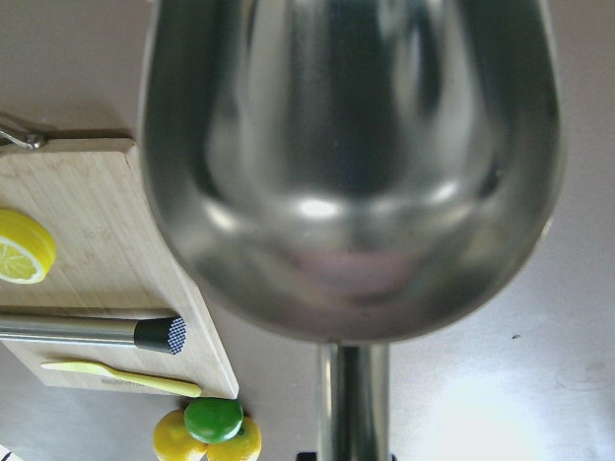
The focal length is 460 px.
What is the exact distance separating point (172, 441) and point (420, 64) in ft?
1.761

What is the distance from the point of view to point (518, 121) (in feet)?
0.486

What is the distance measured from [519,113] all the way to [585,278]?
0.237m

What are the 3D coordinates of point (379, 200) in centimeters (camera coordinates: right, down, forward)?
(1.7, -0.7, 11.0)

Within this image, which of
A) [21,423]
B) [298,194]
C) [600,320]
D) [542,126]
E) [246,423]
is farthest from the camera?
[21,423]

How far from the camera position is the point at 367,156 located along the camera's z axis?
0.366 feet

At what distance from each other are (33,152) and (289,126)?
25.1 cm

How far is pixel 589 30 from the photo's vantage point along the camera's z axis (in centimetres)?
21.6

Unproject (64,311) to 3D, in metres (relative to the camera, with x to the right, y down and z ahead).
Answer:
(-0.222, 0.074, 0.416)

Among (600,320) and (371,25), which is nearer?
(371,25)

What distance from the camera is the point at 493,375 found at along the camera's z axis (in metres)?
0.436

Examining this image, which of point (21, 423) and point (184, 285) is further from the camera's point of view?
point (21, 423)

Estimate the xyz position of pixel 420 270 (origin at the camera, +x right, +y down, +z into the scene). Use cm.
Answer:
(3.0, 1.1, 12.2)

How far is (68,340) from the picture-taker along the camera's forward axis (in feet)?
1.322

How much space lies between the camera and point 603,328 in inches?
14.50

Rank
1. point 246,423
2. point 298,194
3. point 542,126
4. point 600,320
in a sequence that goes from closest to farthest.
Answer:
point 298,194, point 542,126, point 600,320, point 246,423

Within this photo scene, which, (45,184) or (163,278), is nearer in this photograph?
(45,184)

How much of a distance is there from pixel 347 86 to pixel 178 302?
0.314 m

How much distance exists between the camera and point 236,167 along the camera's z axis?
4.33 inches

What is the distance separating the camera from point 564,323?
0.369 metres

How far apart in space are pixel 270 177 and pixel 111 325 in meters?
0.344

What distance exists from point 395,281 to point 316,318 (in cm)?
2.4

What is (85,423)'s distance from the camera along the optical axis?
65.2cm
